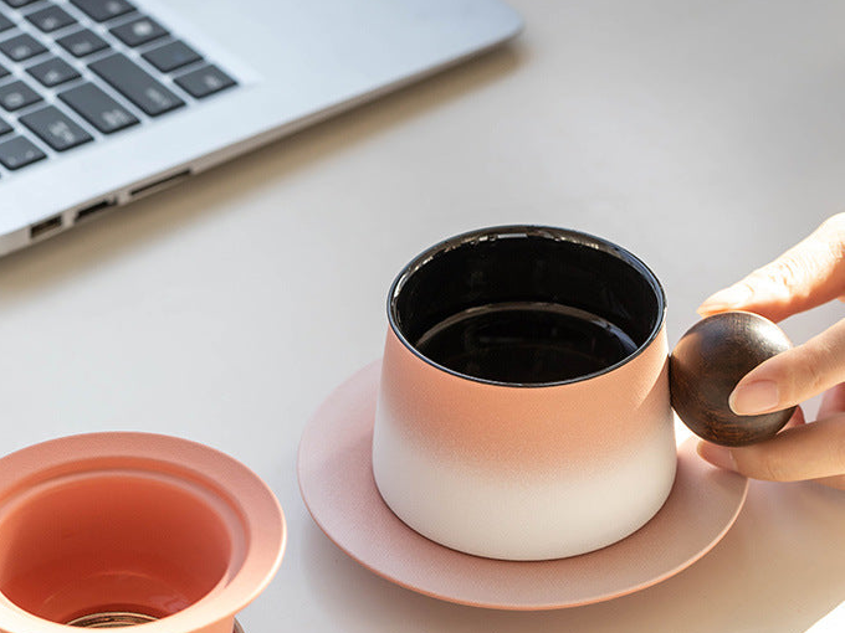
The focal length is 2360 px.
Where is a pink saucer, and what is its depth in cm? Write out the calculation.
Pixel: (475, 574)
Edges: (301, 492), (706, 552)
Span in pixels = √((706 − 301)² + (552 − 492)²) = 409 px
True span ≈ 12.9 cm
Distance = focal length × true span / span in pixels = 2360 × 12.9 / 409 = 74.4 cm
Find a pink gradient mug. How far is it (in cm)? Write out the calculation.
Pixel: (525, 396)
Edges: (522, 560), (528, 228)
Span in pixels = √((528 − 522)² + (560 − 228)²) = 332 px
True span ≈ 10.3 cm
Distance = focal length × true span / span in pixels = 2360 × 10.3 / 332 = 73.2 cm
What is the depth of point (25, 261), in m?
0.893
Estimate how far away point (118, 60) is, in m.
0.965
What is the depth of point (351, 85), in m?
0.965
